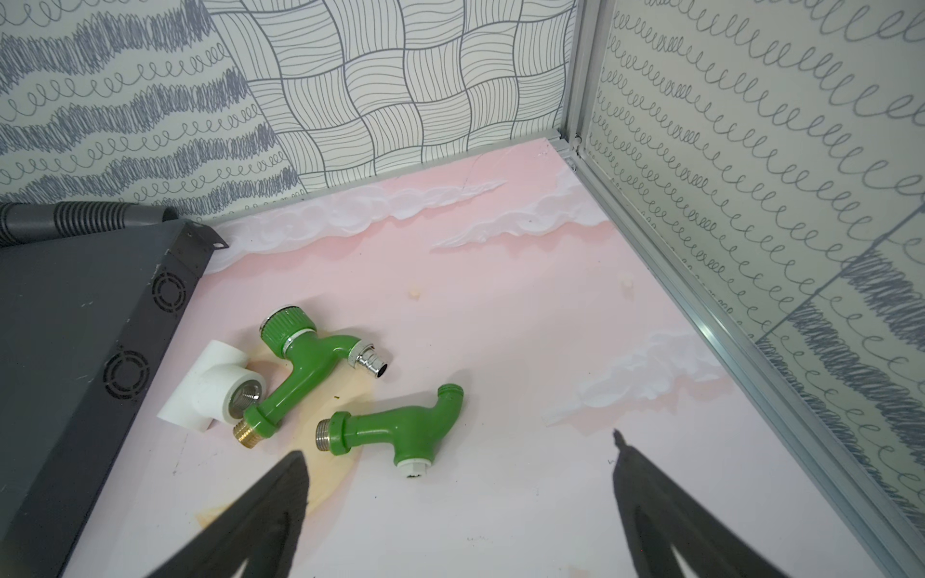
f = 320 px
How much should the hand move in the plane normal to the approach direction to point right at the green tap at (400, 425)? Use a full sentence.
Aligning the claw with the green tap at (400, 425) in the gripper's own frame takes 0.042 meters to the left and 0.097 meters down.
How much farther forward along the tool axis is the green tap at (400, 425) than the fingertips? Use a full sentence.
The along-axis distance from the fingertips to the green tap at (400, 425) works out to 0.100 meters.
